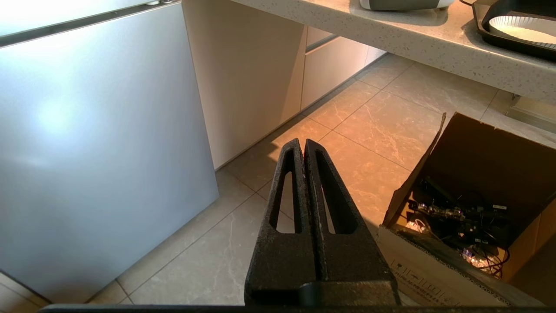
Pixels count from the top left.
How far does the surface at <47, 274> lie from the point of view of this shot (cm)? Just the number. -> 74.3
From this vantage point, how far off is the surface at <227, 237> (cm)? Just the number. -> 108.1
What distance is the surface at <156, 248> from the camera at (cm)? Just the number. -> 104.3
